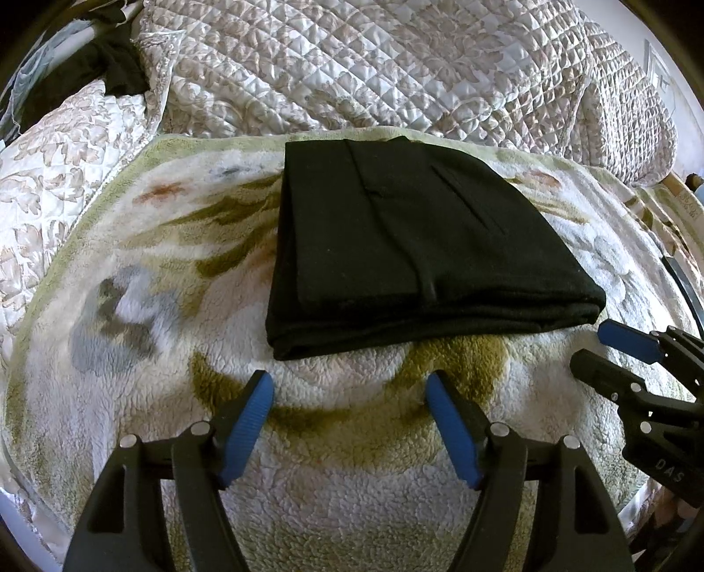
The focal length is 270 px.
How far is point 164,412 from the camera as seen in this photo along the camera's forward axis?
0.322 feet

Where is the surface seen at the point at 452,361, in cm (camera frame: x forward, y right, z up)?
(12.0, 5.0, -2.8)

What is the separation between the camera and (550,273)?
0.127 meters

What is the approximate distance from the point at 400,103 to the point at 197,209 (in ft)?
1.133

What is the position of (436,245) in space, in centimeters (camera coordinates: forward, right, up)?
(12.9, 4.5, 2.8)

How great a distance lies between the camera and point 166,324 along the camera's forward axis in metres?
0.130

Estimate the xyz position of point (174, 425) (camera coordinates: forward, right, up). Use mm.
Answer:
(96, -79, -57)

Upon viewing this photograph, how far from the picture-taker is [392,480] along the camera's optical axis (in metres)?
0.088

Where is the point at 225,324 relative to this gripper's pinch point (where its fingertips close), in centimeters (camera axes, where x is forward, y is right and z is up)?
(0.8, -6.7, 2.2)

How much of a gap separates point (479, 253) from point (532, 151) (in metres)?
0.487

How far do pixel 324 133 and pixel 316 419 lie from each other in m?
0.372

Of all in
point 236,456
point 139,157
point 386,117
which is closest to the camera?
point 236,456

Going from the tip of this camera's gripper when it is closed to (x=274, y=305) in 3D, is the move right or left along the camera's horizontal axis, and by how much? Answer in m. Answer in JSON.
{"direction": "left", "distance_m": 0.035}

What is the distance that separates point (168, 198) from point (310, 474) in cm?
26.3

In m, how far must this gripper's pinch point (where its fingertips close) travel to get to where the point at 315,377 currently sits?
0.018

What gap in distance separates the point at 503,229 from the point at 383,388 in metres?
0.123

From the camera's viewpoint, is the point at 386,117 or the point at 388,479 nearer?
the point at 388,479

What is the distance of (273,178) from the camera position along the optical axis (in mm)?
236

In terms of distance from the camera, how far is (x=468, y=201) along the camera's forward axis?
0.525 ft

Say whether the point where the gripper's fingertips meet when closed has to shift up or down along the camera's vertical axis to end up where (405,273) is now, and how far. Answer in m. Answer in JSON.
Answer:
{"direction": "up", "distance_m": 0.047}

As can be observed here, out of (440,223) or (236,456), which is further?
(440,223)

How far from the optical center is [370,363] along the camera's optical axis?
125 mm

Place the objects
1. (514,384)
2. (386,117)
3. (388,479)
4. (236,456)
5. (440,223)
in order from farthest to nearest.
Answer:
(386,117), (440,223), (514,384), (388,479), (236,456)

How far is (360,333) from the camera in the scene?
0.120 m

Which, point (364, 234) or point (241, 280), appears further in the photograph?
point (241, 280)

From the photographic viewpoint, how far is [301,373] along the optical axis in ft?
0.398

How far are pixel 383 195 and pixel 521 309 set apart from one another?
4.10 inches
